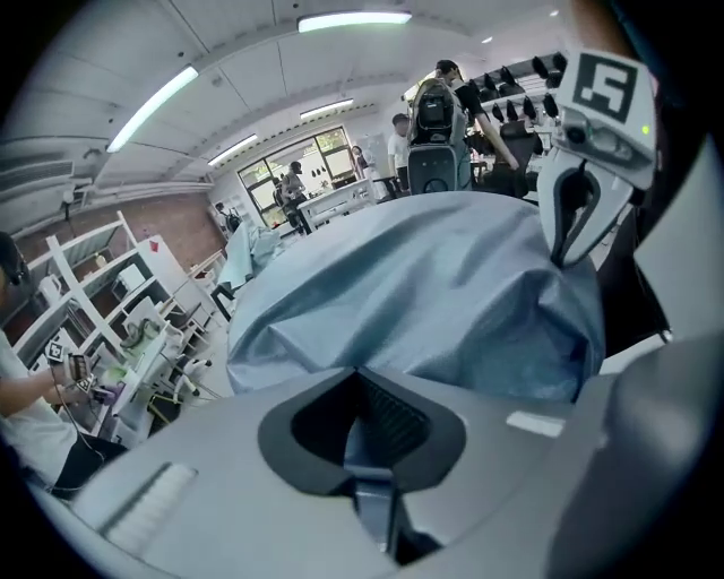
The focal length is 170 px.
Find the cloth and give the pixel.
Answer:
(430,283)

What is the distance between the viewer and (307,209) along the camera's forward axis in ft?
4.999

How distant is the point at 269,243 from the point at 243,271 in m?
0.235

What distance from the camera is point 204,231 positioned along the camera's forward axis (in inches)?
135.59

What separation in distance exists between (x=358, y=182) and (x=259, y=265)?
1215 millimetres

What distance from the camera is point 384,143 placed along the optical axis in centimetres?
429.7

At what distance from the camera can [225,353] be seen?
1402 mm

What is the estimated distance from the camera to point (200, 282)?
2.260 metres

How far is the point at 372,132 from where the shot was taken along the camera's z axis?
161.57 inches

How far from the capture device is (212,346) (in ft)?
5.142

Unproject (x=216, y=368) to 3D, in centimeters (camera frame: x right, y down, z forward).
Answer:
(-134.1, 78.5, 125.8)

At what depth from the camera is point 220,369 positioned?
1234mm

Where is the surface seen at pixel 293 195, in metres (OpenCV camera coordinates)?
(-0.991, -1.422, 2.380)

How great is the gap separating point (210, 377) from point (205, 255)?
350.6cm
